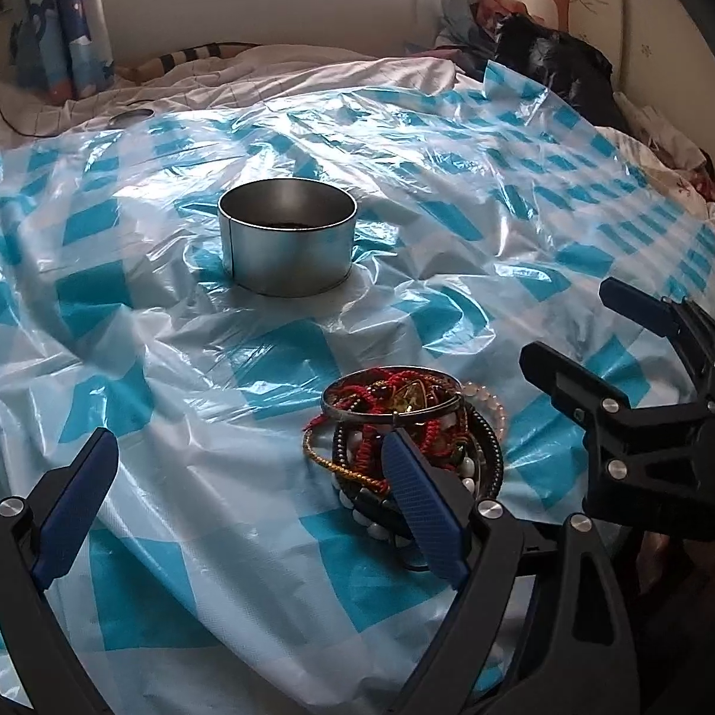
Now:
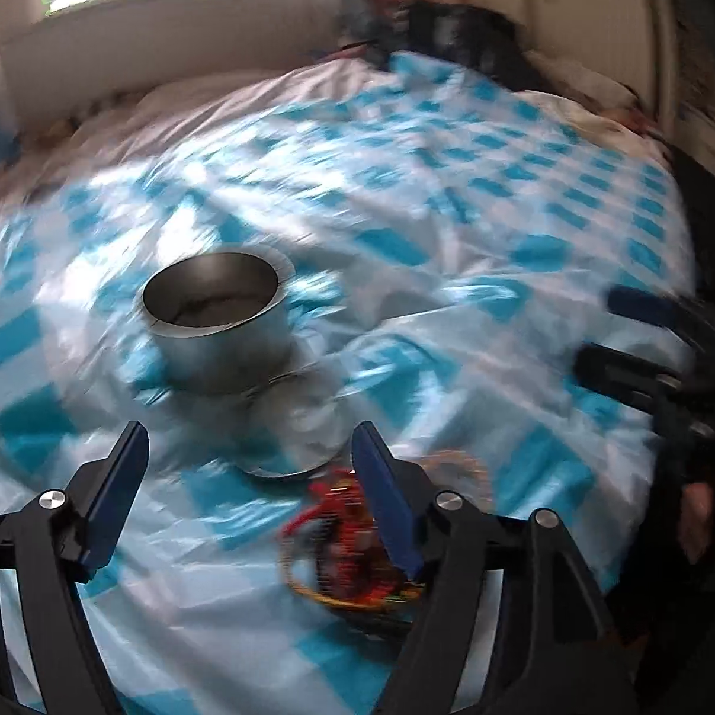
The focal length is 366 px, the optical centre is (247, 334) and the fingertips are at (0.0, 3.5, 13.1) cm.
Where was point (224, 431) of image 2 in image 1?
[273, 324]
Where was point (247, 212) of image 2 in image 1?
[326, 164]
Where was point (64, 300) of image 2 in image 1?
[143, 201]
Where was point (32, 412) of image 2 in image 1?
[95, 283]
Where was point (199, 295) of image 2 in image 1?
[272, 218]
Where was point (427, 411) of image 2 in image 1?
[458, 347]
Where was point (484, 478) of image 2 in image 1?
[501, 418]
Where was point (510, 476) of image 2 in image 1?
[524, 424]
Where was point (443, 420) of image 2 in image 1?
[471, 356]
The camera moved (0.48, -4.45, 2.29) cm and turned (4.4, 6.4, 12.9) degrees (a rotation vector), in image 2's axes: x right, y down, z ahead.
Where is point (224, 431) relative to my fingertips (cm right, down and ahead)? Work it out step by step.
Match in image 1: (273, 324)
Lens distortion: small
Corrected for the turn = (273, 324) rotated by (-4.4, -6.4, -12.9) degrees = (233, 351)
Disparity in y = 351 - 431 = -80 px
Pixels from centre = 351 - 334 = 17 px
Depth = (focal length * move down - pixels from centre * move ahead) / disparity = (366 * (-4.45) - 17 * 2.29) / (-80) = (-1628.7 - 38.93) / (-80) = -1667.63 / (-80) = 20.8 cm
Right of the camera ~ -1.3 cm
Down from the camera ~ 5.7 cm
From the fingertips = (right, down, depth) - fingertips = (-1.3, 5.7, 20.8) - (0.0, 3.5, 13.1) = (-1.3, 2.2, 7.7) cm
Between the fingers? no
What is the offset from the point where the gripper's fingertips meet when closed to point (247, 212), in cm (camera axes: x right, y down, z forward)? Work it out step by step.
Match in image 1: (326, 164)
Lens distortion: too large to triangulate
Depth ~ 34.9 cm
Right of the camera ~ 0.1 cm
Down from the camera ~ -12.0 cm
From the fingertips = (right, down, depth) - fingertips = (0.1, -12.0, 34.9) - (0.0, 3.5, 13.1) = (0.1, -15.5, 21.8) cm
Between the fingers? no
